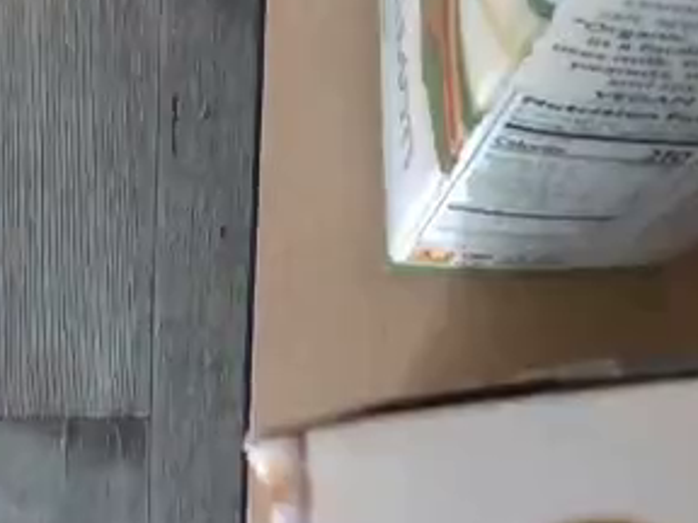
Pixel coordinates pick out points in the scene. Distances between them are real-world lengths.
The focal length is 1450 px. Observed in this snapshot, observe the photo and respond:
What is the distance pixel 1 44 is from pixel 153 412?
11.4 centimetres

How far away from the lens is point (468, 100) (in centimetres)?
23.0

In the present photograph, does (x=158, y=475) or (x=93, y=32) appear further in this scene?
(x=93, y=32)

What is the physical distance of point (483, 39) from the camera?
0.215 meters

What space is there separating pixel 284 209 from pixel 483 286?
0.160 ft

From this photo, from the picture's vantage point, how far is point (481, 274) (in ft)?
1.091

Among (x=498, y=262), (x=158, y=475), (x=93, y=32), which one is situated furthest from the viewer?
(x=93, y=32)

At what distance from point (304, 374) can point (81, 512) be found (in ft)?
0.330

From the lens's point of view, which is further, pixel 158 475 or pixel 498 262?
pixel 158 475

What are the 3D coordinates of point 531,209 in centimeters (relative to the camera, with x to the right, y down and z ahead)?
(3.4, -1.0, 27.1)

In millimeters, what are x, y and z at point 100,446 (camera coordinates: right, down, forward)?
(-68, 51, 397)

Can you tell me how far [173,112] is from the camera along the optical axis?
42.1 centimetres

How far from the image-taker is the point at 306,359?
0.327 m

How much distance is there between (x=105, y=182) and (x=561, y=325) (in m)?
0.148

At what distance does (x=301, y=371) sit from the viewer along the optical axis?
1.072 ft

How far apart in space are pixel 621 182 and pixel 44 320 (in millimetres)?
204

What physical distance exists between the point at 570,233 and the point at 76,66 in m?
0.185

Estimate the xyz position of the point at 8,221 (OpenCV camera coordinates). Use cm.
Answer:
(-9.5, -1.1, 41.0)

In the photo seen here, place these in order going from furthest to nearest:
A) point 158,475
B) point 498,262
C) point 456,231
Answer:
point 158,475
point 498,262
point 456,231

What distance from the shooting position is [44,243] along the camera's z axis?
0.410m

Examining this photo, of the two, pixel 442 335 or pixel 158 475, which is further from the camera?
pixel 158 475

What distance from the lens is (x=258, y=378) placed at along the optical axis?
327 millimetres

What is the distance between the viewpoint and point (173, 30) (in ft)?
1.400
